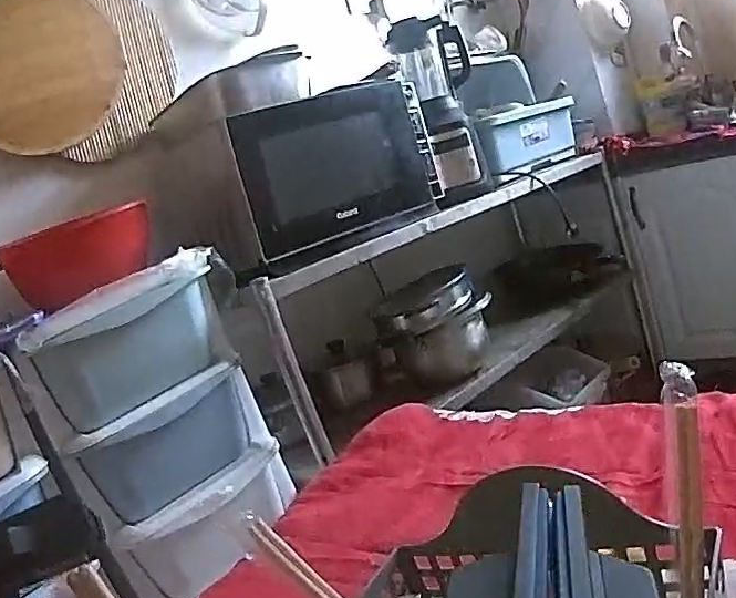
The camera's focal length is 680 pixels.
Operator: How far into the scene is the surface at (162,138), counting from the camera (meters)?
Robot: About 1.32 m.
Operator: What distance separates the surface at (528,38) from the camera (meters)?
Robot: About 2.14 m.
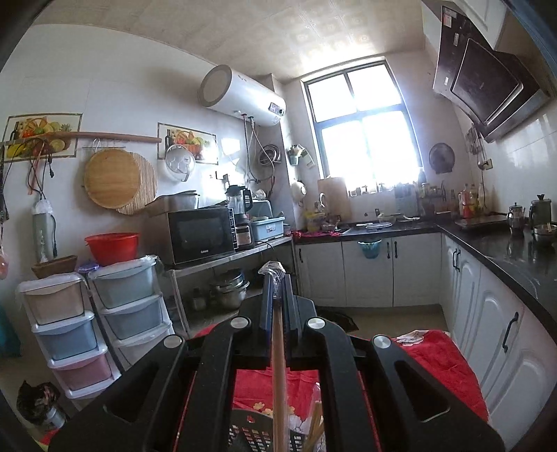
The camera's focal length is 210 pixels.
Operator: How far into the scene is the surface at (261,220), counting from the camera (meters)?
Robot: About 1.63 m.
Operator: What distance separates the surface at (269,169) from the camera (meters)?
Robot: About 2.15 m.
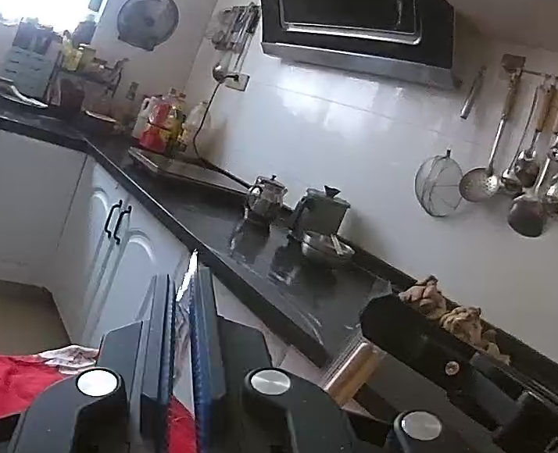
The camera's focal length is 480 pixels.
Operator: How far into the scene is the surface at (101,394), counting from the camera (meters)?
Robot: About 0.08 m.
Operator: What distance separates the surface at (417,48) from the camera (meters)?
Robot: About 1.24 m.
